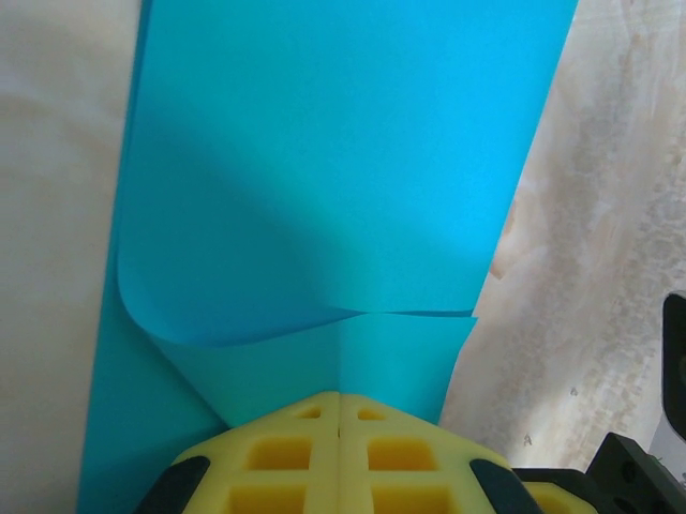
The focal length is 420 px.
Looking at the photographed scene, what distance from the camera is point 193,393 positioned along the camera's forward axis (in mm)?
68

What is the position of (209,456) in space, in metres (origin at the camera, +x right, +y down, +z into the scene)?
(-0.019, 0.030, 0.065)

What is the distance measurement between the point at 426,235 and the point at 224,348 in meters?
0.052

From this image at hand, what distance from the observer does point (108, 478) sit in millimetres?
63

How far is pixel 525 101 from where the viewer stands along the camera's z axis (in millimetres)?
113

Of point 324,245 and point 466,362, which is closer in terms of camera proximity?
point 324,245

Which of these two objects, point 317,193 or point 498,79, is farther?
point 498,79

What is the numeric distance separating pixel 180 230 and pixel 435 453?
5.2cm

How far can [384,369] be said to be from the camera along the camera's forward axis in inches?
3.95

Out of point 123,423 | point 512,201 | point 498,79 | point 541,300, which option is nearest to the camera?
point 123,423

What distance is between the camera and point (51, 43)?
0.047 m

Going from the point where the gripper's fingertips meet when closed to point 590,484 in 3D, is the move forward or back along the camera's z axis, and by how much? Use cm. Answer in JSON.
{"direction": "forward", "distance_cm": 2.9}

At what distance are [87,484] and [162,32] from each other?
6.4cm

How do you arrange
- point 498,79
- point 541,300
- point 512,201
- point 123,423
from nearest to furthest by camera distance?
1. point 123,423
2. point 498,79
3. point 512,201
4. point 541,300

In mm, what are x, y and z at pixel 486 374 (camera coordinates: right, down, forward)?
(52, 39, 145)

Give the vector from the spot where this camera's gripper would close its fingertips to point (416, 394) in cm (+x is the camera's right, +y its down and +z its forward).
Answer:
(2.1, 0.2, 2.0)

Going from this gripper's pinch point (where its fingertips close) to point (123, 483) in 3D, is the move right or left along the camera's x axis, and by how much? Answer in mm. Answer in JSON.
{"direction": "left", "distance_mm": 34}

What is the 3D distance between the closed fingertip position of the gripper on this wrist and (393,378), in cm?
1.8

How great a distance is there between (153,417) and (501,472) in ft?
0.172

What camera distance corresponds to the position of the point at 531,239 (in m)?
0.142

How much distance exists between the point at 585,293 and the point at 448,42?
15.6 cm

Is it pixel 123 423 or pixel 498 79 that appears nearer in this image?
pixel 123 423

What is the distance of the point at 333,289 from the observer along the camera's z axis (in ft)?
0.272

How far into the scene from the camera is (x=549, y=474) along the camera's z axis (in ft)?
0.411

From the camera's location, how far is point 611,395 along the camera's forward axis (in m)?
0.294

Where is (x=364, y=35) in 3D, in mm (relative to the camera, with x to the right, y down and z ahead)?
(5, -39, 73)
